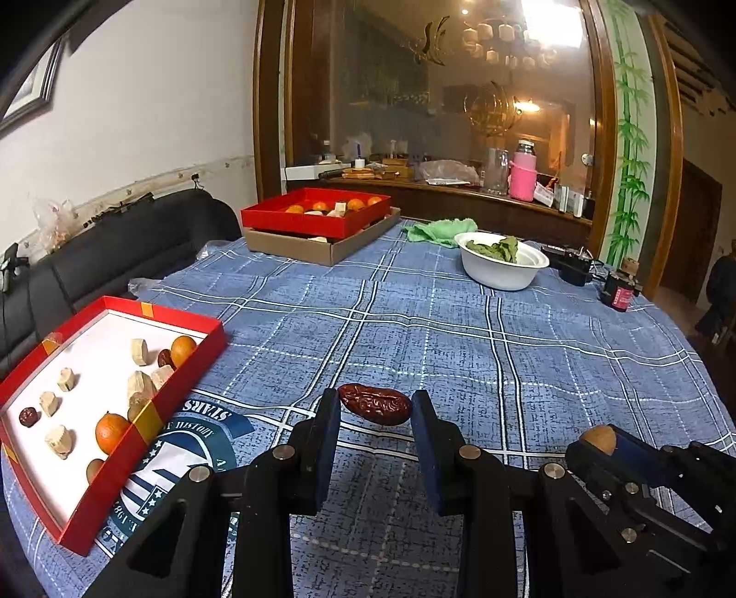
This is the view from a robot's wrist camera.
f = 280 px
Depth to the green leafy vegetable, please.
roughly 15.1 in
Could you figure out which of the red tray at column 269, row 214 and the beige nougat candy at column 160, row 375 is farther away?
the red tray
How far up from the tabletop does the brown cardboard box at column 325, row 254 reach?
roughly 1.2 in
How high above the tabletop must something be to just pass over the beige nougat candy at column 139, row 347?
roughly 1.3 in
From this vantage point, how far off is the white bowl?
roughly 13.8 in
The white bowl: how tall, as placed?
roughly 1.9 in
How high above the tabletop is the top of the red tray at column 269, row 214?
roughly 2.9 in
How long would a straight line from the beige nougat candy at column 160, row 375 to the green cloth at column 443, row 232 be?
roughly 20.9 in
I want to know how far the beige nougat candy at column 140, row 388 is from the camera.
roughly 6.7 in
